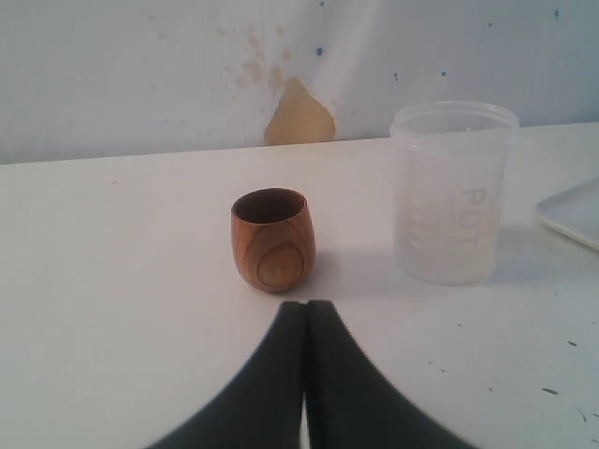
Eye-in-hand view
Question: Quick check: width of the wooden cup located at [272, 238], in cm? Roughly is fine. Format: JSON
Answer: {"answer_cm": 7}

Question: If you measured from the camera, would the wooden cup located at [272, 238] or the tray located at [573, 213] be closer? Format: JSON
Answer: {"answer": "wooden cup"}

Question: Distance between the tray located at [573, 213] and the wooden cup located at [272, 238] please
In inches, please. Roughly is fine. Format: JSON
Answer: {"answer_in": 12}

